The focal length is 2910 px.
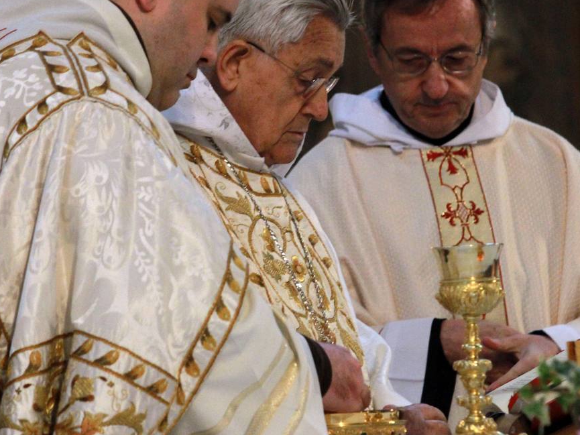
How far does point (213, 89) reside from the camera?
23.6 feet

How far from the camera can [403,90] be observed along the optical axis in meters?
9.15

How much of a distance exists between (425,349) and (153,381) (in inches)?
139

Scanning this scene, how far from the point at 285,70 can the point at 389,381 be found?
93 cm

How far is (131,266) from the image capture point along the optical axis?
15.7 ft

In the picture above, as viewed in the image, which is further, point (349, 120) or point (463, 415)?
point (349, 120)

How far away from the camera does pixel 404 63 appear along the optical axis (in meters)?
9.05

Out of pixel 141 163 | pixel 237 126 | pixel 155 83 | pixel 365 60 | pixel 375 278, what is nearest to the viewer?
pixel 141 163

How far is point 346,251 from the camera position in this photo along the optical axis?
902 centimetres

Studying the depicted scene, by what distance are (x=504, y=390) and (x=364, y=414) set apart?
1740 mm

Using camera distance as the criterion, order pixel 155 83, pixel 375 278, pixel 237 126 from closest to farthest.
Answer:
pixel 155 83 < pixel 237 126 < pixel 375 278

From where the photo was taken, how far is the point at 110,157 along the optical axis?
4962mm

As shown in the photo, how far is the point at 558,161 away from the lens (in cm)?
952

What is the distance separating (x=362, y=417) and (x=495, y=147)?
13.5 feet

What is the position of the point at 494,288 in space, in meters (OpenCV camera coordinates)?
(0.38, 0.13, 5.49)

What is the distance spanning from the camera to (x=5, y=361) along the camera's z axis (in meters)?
4.89

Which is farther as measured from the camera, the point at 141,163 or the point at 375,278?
the point at 375,278

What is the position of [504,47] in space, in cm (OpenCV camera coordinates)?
(120, -95, 1630)

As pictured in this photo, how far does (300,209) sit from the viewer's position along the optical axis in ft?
24.5

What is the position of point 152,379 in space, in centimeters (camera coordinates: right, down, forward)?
(-22, 26, 473)

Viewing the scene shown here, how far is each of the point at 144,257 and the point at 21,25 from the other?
0.87m

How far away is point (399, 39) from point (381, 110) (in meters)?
0.60

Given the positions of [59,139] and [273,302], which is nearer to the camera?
[59,139]
